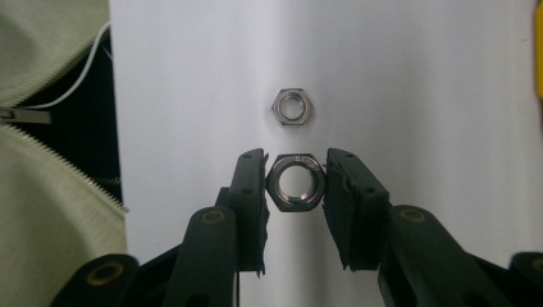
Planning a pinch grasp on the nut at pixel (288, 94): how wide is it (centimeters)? Around 2.2 cm across.
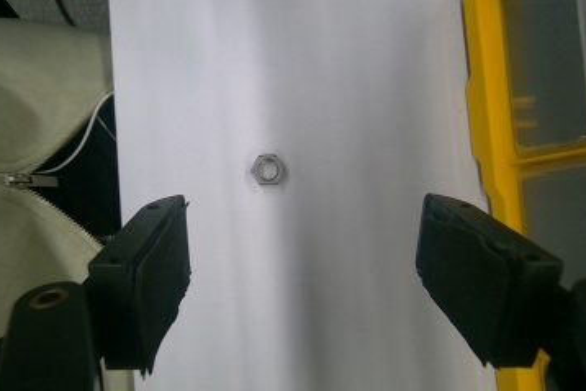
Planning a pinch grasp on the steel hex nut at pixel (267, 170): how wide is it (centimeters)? Around 2.3 cm across.
